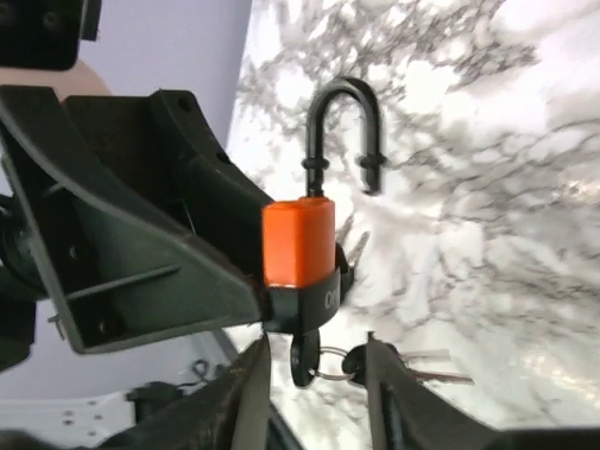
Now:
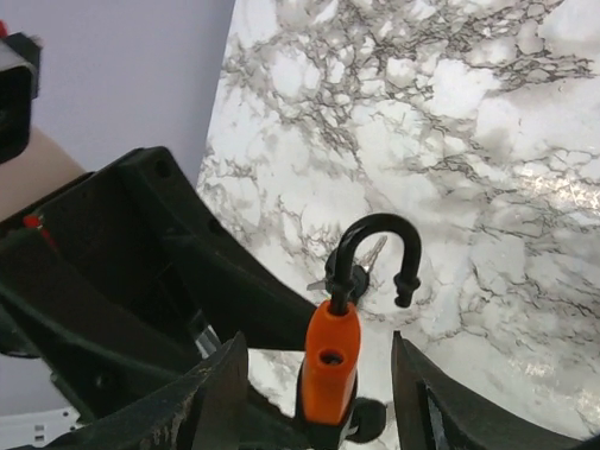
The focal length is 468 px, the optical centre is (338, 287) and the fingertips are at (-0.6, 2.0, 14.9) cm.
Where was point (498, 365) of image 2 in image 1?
[462, 349]
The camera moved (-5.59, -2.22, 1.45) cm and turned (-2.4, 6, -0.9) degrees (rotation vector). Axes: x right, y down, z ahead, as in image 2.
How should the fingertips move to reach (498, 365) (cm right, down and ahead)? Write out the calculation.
Match in image 1: (462, 349)
Lens distortion: small
Corrected for the turn = (462, 349) rotated by (2.4, -6, 0.9) degrees = (410, 330)
Shift in x = 410 - 498 = -88 px
Pixels from centre = 410 - 338 = 72 px
Depth = (focal length · move right - pixels from centre · move ahead) / shift = (468 · (-5.59) - 72 · 1.45) / (-88) = (-2616.12 - 104.4) / (-88) = -2720.52 / (-88) = 30.9 cm
Right of the camera = (x - centre x) · depth / focal length = (498 - 338) · 30.9 / 468 = 10.6 cm
Down from the camera = (y - centre y) · depth / focal length = (365 - 287) · 30.9 / 468 = 5.1 cm
Offset = (right, down, depth) - fingertips = (10.6, 5.1, 30.9) - (-0.6, 2.0, 14.9) = (11.2, 3.1, 16.0) cm
Between the fingers? no
